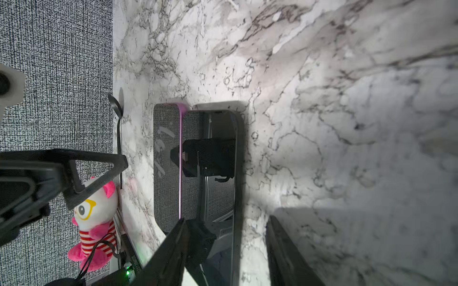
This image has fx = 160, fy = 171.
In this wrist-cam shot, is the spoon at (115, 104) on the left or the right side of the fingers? Left.
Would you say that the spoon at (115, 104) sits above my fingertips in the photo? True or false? True.
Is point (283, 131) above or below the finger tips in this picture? Above.
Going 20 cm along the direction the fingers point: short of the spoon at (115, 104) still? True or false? True.
